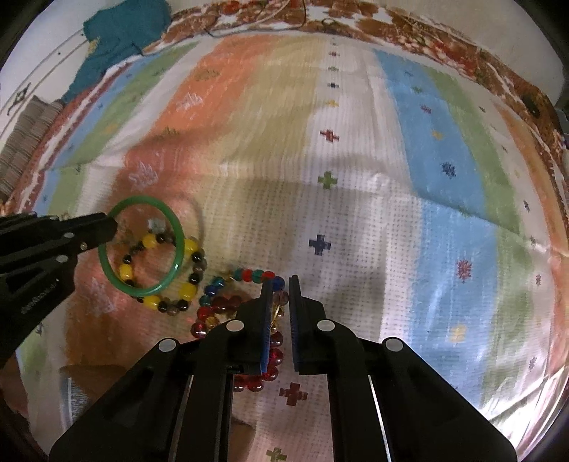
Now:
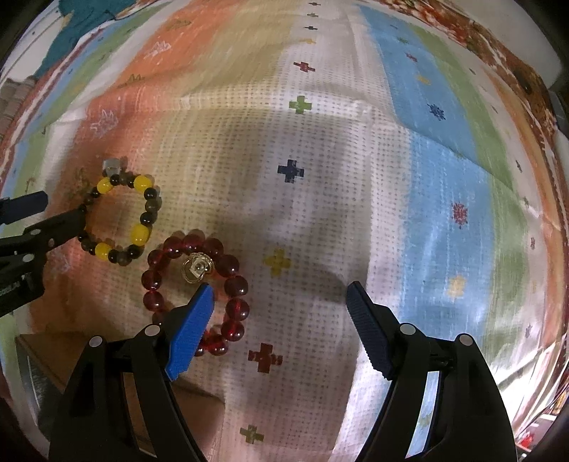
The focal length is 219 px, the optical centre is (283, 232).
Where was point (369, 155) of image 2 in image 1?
[385, 226]
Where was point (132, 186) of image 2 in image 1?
[176, 244]
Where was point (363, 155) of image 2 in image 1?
[381, 227]
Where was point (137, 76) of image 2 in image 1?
[172, 129]
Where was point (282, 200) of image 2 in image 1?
[312, 270]
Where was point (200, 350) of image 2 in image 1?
[240, 387]
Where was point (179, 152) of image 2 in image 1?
[222, 221]
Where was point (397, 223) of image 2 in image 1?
[407, 285]
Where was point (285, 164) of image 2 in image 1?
[314, 238]
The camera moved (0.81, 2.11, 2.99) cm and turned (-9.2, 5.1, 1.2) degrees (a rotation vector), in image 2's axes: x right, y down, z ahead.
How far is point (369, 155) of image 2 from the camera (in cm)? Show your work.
In image 1: (385, 226)
Lens distortion: too large to triangulate
Estimated depth ≈ 13.8 cm
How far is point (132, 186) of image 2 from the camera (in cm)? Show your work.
In image 1: (176, 244)
Lens distortion: too large to triangulate
Estimated depth ≈ 13.0 cm
